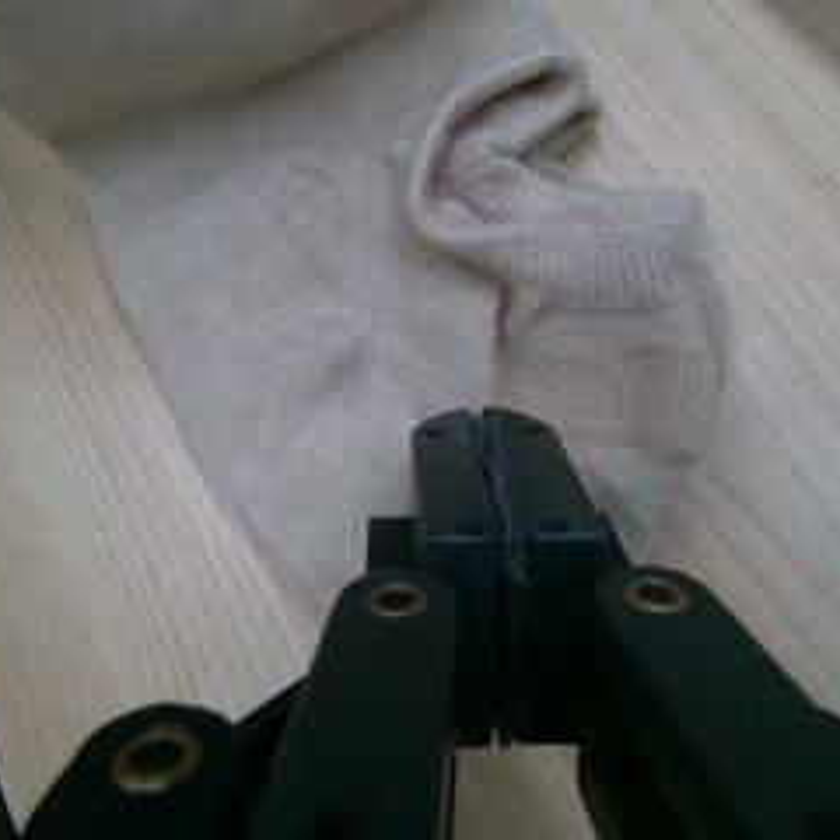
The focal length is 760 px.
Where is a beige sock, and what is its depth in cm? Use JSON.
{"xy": [372, 271], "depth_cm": 11.3}
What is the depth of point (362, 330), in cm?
11.1
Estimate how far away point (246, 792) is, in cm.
5.3
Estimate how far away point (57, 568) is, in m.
0.124
